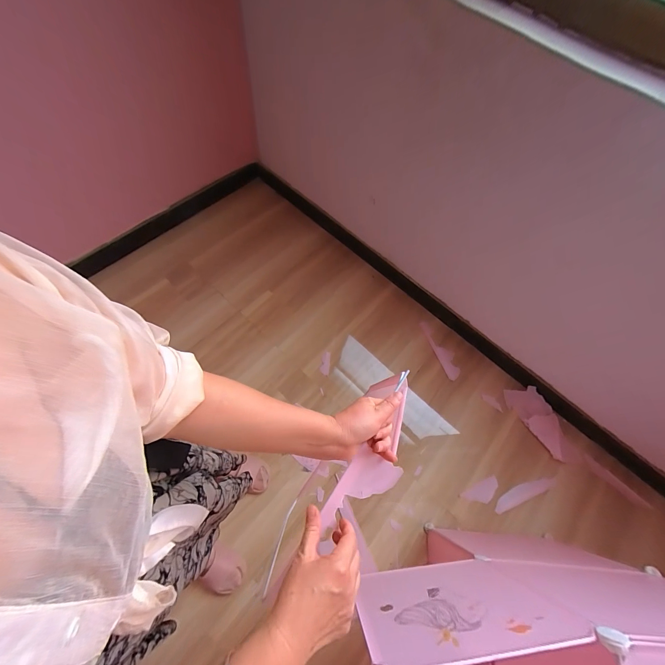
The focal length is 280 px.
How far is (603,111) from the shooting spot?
789 mm

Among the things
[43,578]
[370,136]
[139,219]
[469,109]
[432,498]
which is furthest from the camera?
[139,219]

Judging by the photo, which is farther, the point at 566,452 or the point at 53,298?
the point at 566,452

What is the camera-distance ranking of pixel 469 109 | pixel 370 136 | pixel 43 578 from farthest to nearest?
pixel 370 136
pixel 469 109
pixel 43 578

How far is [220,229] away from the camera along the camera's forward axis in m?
1.507

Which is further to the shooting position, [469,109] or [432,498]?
[432,498]

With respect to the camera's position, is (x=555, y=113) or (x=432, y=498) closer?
(x=555, y=113)

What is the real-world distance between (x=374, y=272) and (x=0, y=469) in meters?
1.392

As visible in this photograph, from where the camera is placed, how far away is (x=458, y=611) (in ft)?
1.667

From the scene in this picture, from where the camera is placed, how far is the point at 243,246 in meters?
1.465

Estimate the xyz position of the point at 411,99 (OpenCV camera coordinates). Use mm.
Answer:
(211, -622, 759)

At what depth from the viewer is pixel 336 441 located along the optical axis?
0.334 meters

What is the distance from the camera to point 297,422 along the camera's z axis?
33.0cm

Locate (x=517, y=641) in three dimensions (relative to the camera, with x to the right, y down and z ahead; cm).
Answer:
(27.3, 45.5, 41.9)

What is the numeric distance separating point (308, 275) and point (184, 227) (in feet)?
2.384

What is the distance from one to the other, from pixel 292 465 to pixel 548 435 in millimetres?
1099

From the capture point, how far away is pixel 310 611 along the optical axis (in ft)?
0.854

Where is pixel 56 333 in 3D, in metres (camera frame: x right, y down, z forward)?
(-0.165, 0.001, 0.170)

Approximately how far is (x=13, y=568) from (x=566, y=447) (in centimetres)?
165.3

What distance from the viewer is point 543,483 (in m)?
1.180

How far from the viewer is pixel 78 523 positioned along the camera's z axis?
170 mm

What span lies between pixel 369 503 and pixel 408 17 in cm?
136.6

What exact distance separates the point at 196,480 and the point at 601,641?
62.8cm
